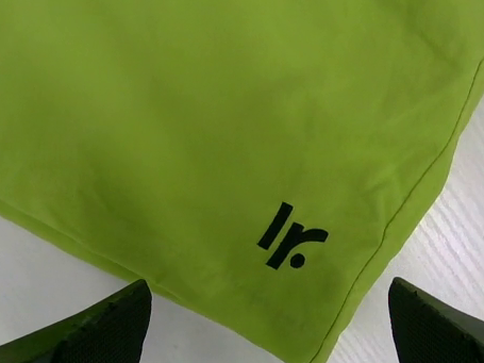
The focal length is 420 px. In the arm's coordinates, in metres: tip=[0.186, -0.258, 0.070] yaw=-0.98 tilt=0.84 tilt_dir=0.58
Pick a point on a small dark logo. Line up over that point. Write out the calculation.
Small dark logo: pixel (296, 235)
Where the gripper would land: (265, 269)
Error right in the picture ≈ 0.016 m
Error up in the picture ≈ 0.016 m
Picture right, in the arm's axes = (cos(yaw), sin(yaw)) = (cos(-0.98), sin(-0.98)) = (0.557, -0.830)
Picture up, in the arm's axes = (-sin(yaw), cos(yaw)) = (0.830, 0.557)
Move = error right × picture right + error up × picture up = 0.016 × (0.557, -0.830) + 0.016 × (0.830, 0.557) = (0.022, -0.004) m
New position = tip + move = (0.186, -0.258) + (0.022, -0.004) = (0.208, -0.262) m
Distance to move = √(0.022² + (-0.004)²) = 0.022 m
Lined up before moving (within 0.02 m)? 0.022 ≥ 0.02, so no
